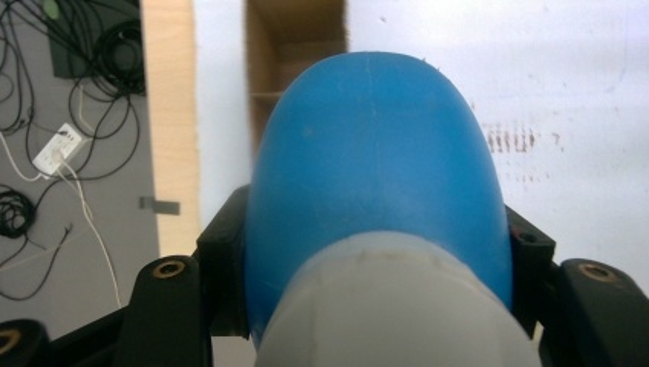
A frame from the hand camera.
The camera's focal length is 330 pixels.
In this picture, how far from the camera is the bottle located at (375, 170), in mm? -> 73 mm or so.
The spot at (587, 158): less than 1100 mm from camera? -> Yes.
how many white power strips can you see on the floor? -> just one
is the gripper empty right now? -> no, it's holding a blue object with a whitish end.
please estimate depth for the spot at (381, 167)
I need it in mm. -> Around 73 mm.
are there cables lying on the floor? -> yes, there are several cables on the grey floor at the left.
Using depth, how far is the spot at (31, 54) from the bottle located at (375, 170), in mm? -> That's roughly 1721 mm.
